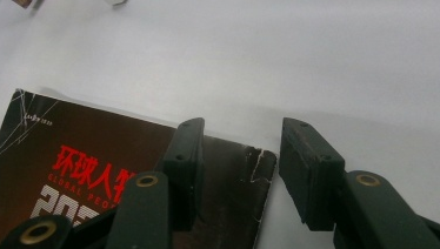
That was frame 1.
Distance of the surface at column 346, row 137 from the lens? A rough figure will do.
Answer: about 4 inches
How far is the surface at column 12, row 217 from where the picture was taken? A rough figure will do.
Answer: about 7 inches
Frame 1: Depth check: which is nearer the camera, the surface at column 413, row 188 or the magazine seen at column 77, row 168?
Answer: the surface at column 413, row 188
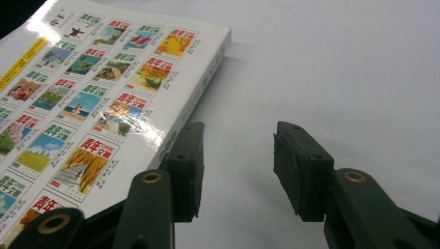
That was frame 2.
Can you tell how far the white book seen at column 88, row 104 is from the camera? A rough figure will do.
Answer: about 6 inches
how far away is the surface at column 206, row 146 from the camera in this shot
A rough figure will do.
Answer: about 6 inches
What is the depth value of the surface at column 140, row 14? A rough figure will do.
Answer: about 8 inches
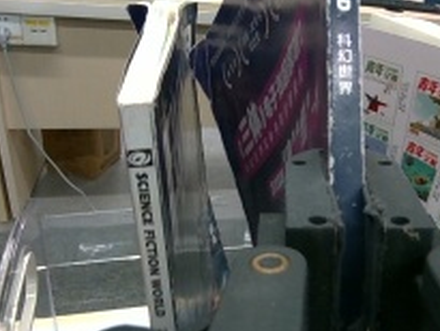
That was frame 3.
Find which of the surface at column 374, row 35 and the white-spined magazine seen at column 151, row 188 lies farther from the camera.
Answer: the surface at column 374, row 35
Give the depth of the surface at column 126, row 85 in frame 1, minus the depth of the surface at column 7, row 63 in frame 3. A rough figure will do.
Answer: -49 inches
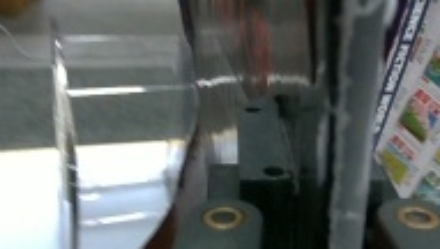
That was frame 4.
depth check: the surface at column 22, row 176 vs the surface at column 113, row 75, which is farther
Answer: the surface at column 113, row 75
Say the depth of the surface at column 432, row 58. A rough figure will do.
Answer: about 11 inches
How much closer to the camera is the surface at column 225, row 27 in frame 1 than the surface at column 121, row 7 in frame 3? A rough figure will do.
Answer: 47 inches
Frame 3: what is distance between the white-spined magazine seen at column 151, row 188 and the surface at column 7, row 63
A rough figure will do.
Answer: about 57 inches
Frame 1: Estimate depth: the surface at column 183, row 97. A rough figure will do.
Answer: about 6 inches
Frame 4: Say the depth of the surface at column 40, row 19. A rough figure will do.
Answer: about 71 inches
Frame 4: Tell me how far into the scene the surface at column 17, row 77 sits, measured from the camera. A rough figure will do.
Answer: about 60 inches
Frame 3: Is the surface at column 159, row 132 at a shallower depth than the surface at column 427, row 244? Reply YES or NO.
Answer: NO
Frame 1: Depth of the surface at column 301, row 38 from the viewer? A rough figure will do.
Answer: about 5 inches
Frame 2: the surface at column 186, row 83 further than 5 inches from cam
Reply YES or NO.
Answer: YES
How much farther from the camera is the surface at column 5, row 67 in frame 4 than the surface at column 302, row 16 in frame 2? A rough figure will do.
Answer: 53 inches
